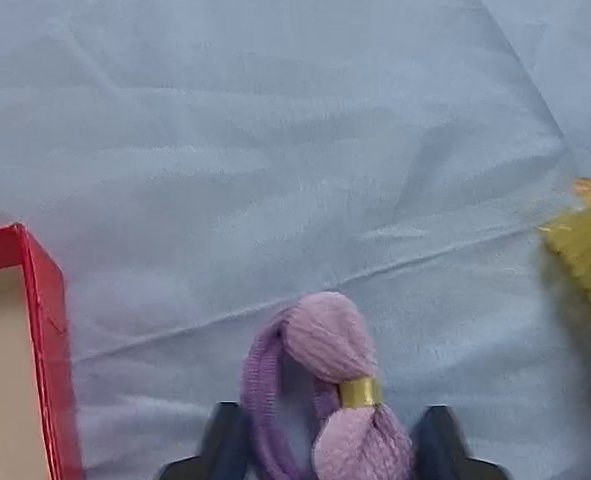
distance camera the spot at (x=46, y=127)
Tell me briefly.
16.2 cm or so.
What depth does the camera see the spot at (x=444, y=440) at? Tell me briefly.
That's 9.9 cm.
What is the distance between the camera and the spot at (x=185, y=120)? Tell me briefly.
The camera is 16.1 cm from the spot at (x=185, y=120).
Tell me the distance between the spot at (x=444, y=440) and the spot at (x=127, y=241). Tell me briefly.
I'd say 9.8 cm.
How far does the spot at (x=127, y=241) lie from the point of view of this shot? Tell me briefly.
Around 14.2 cm.
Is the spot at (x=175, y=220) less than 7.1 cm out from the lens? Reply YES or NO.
NO
